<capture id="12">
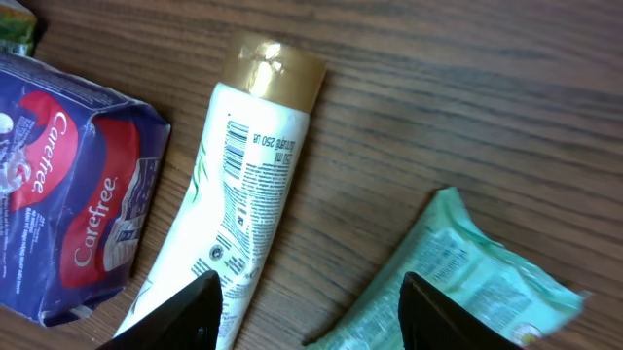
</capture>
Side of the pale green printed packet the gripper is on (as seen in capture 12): left
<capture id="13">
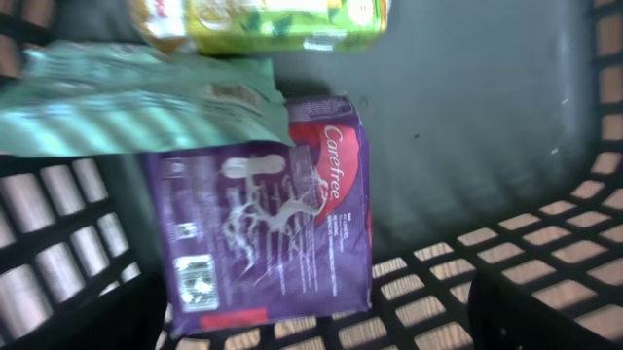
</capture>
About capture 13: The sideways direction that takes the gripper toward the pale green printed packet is left.
